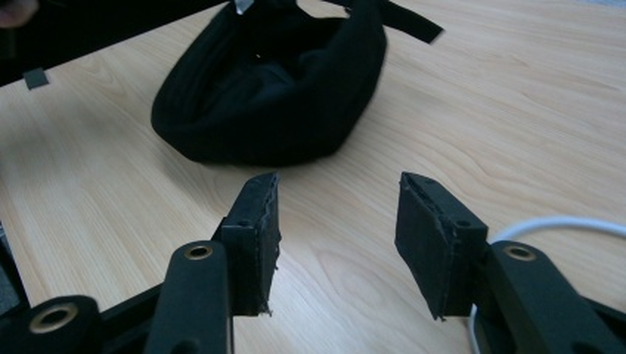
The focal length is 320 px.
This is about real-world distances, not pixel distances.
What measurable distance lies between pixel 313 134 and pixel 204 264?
0.441ft

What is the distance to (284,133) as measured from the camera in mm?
187

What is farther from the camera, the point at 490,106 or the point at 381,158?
the point at 490,106

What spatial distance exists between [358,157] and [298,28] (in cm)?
15.0

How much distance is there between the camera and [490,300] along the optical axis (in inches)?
2.62

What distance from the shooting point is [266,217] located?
8.0 centimetres

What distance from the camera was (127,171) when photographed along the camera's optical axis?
25.1 cm

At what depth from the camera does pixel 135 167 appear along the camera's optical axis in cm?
25.3

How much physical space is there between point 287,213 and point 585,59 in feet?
1.053

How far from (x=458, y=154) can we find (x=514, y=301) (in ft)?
0.630

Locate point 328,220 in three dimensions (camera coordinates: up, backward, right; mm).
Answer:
(-27, -199, 10)

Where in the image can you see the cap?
[272, 96]

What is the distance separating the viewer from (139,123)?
294 mm

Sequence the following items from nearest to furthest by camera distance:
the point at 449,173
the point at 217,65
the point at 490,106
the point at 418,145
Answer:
the point at 449,173 < the point at 418,145 < the point at 490,106 < the point at 217,65

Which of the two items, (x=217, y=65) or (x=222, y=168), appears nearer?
(x=222, y=168)

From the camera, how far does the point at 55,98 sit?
343mm

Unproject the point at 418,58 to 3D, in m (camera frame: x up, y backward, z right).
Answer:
(0.122, -0.329, 0.109)

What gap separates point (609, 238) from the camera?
17.6 centimetres
